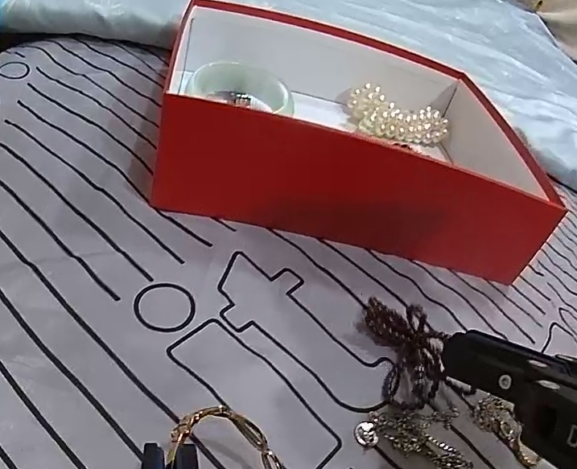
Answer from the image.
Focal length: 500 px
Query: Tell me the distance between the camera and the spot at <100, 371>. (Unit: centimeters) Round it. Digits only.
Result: 17
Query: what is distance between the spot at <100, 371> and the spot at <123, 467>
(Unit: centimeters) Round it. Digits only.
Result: 4
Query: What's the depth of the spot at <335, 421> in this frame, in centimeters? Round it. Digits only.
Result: 19
